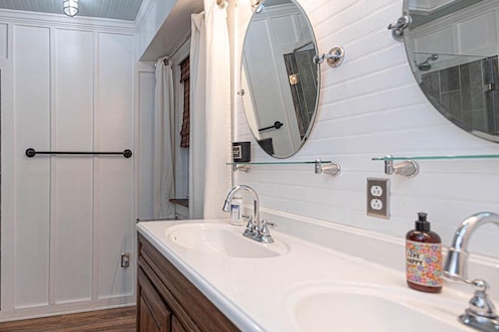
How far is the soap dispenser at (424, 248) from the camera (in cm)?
74.5
